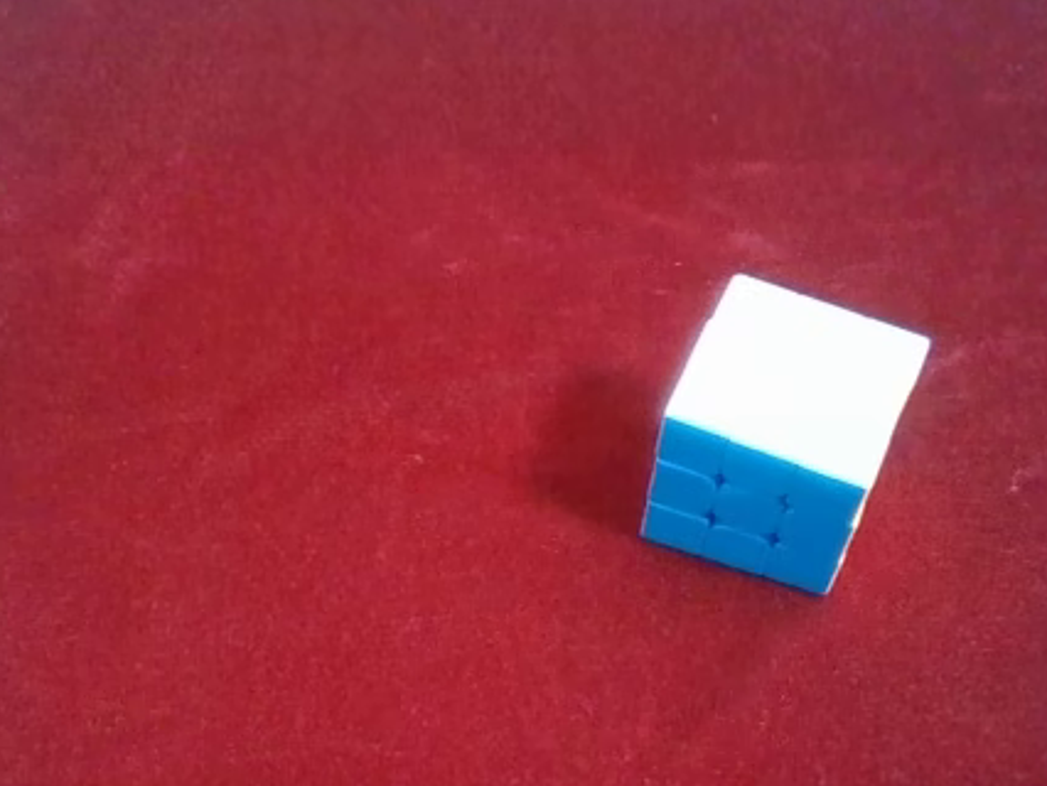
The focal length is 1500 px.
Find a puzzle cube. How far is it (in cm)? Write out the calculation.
Pixel: (785, 406)
Edges: (733, 566), (823, 303)
Apparent size = √((823 − 733)² + (566 − 303)²) = 278 px
Physical size ≈ 7.6 cm
Depth = focal length × physical size ÷ apparent size = 1500 × 7.6 ÷ 278 = 41.0 cm
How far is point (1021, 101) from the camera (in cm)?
54.2
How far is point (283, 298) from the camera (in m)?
0.483
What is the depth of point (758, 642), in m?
0.416
